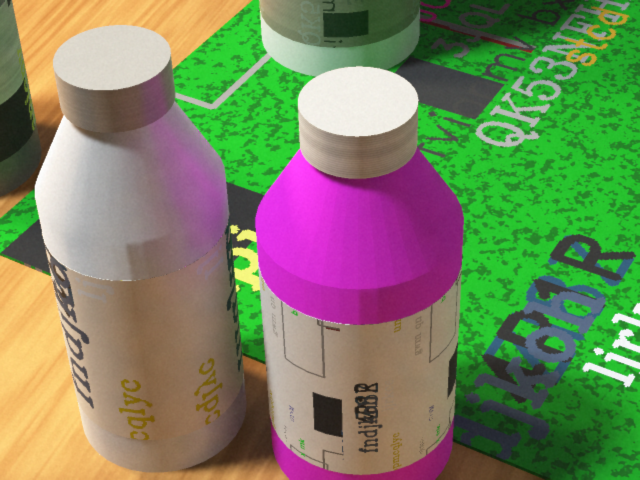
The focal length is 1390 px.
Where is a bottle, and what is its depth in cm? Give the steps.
Pixel: (141, 257)
Edges: (49, 266), (230, 230)
Size in pixels = sqrt((230 - 49)^2 + (266 - 230)^2) = 185 px
Actual size: about 5.1 cm
Distance = focal length * actual size / size in pixels = 1390 * 5.1 / 185 = 38.3 cm
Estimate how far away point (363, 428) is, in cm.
38.5
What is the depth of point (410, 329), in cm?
36.4
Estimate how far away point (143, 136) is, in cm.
35.6
